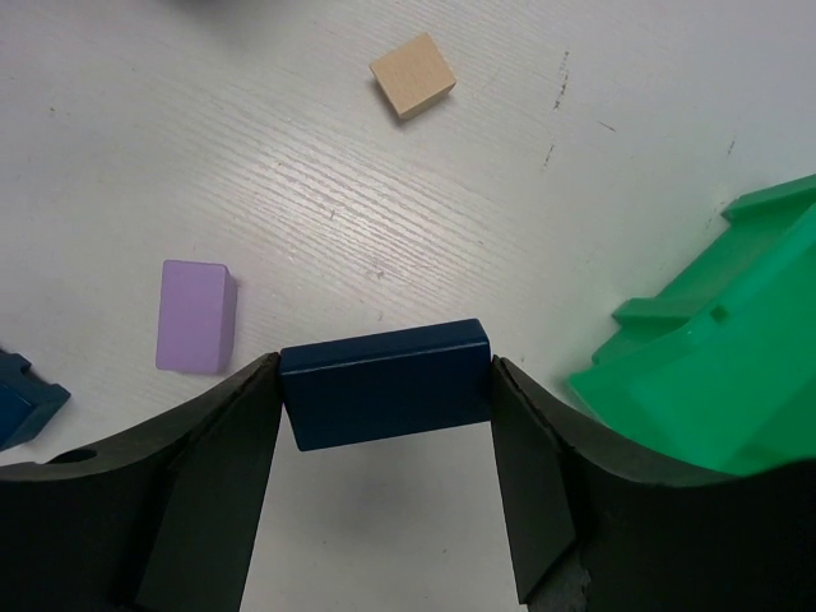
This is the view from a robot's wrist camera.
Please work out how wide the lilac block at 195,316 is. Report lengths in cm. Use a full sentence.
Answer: In reality, the lilac block at 195,316 is 3.5 centimeters wide.
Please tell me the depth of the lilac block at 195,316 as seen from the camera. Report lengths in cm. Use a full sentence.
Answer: The distance between the lens and the lilac block at 195,316 is 23.7 centimeters.
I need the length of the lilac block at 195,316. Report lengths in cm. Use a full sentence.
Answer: The object referred to as the lilac block at 195,316 is roughly 5.4 centimeters long.
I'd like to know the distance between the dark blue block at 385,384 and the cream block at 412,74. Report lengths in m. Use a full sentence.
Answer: Taking depth into account, the dark blue block at 385,384 and the cream block at 412,74 are 0.181 meters apart.
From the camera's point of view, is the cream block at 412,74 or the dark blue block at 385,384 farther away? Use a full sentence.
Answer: Between the dark blue block at 385,384 and the cream block at 412,74, the object deeper in the scene is the cream block.
